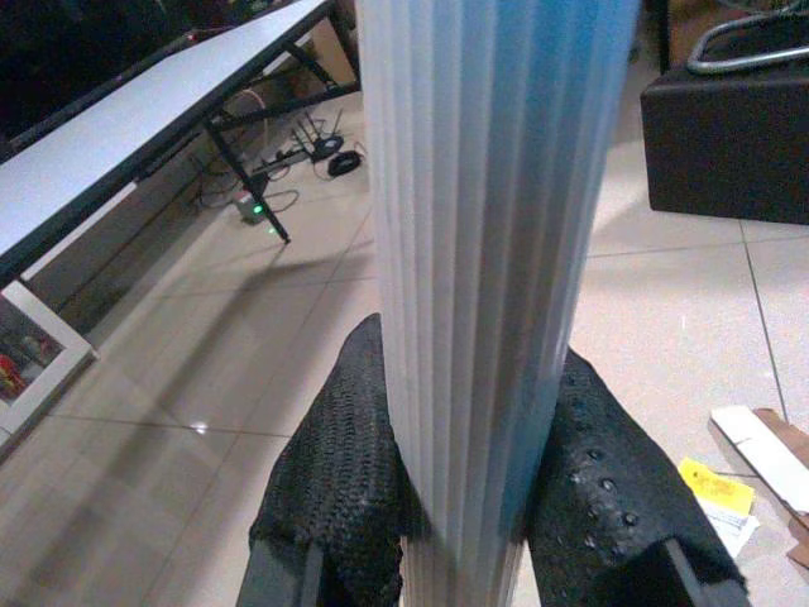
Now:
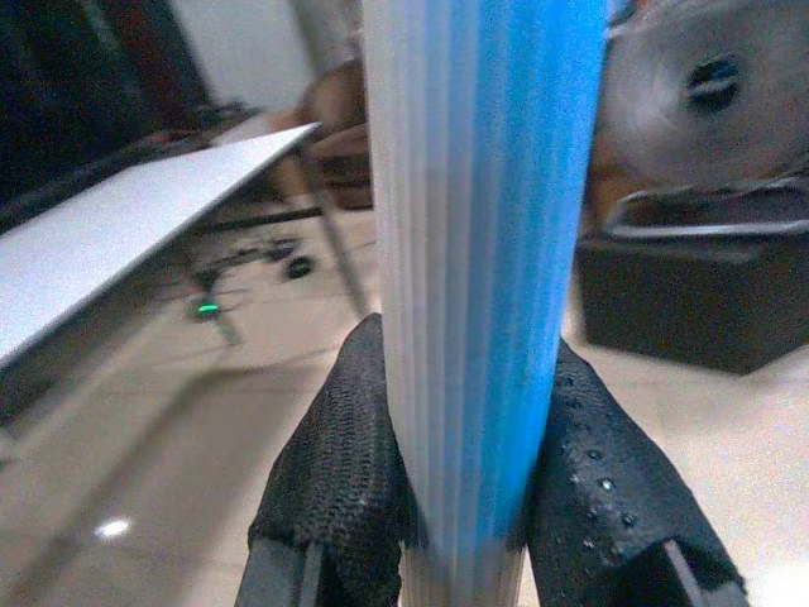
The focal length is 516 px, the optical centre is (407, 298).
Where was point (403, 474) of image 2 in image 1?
on the gripper
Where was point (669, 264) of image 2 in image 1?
[763, 98]
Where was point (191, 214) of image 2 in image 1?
[228, 77]
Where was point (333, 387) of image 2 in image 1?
on the gripper
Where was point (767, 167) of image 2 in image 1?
out of view
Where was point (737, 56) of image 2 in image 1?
out of view
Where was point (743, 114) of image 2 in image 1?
out of view
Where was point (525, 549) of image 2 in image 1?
on the gripper
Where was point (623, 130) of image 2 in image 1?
out of view
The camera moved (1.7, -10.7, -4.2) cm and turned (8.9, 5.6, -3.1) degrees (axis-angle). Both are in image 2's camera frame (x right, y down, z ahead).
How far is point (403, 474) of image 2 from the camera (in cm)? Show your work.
In image 1: it moves with the camera, so can't triangulate
Estimated depth ≈ 6.4 cm
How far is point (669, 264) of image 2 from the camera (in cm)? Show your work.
In image 1: (763, 98)
Lens distortion: small
Corrected for the turn = (763, 98) rotated by (-8.9, -5.6, 3.1) degrees = (687, 210)
Shift in y = 210 − 264 = -54 px
Pixels from centre = 210 − 298 = -88 px
Depth = (focal length × move down − pixels from centre × move ahead) / shift = (516 × (-10.7) − (-88) × (-4.2)) / (-54) = (-5521.2 − 369.6) / (-54) = -5890.8 / (-54) = 109.1 cm
